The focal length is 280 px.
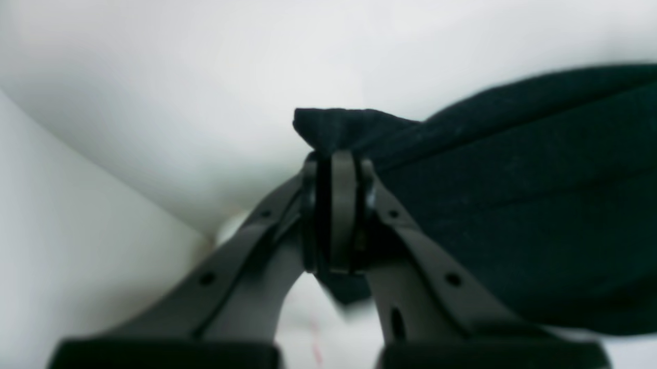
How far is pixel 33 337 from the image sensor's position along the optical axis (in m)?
0.413

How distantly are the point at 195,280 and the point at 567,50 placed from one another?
2.267 ft

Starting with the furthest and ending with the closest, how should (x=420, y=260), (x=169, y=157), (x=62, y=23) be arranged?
(x=169, y=157) → (x=62, y=23) → (x=420, y=260)

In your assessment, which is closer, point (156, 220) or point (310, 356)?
point (310, 356)

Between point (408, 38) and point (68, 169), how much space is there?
2.164ft

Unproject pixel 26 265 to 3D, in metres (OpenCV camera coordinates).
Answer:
(-0.464, 0.125, 0.431)

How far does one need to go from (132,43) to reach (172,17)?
3.24 inches

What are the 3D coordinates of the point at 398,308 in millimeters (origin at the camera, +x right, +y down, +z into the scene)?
(20, 35, 78)

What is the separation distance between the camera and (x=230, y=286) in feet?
0.198

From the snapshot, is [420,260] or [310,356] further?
[310,356]

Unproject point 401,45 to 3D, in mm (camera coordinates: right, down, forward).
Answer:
(126, -237, 480)

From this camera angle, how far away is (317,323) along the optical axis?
456mm

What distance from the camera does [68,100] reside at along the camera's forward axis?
50.0 centimetres

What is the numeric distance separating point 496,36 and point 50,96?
0.777m

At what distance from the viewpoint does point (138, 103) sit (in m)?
0.521

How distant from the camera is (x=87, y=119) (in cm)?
52.9

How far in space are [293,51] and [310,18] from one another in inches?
2.27

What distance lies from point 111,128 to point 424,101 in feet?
2.018

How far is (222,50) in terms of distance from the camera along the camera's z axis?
1.529 feet

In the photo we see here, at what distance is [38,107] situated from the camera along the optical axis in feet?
1.643

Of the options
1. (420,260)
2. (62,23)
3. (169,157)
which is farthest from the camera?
(169,157)

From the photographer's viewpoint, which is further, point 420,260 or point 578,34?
point 578,34

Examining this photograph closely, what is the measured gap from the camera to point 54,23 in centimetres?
41.9
